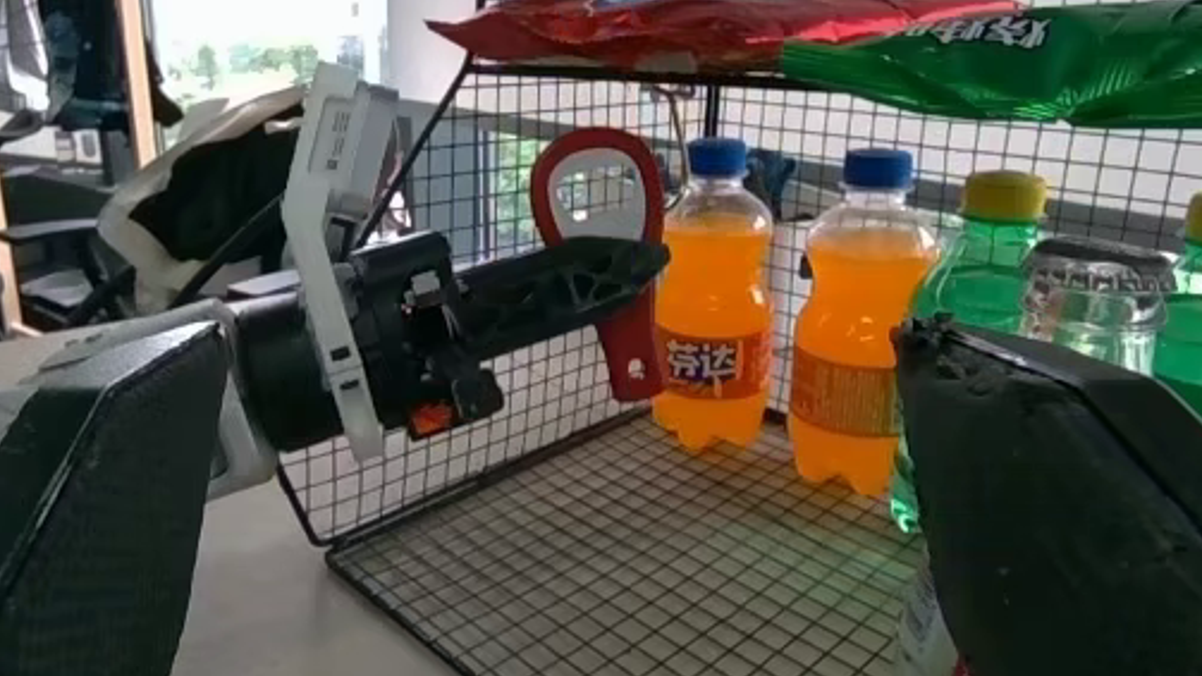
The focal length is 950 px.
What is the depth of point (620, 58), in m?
0.309
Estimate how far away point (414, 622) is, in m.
0.361
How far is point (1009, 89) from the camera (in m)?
0.215
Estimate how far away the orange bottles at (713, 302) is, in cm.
47.8
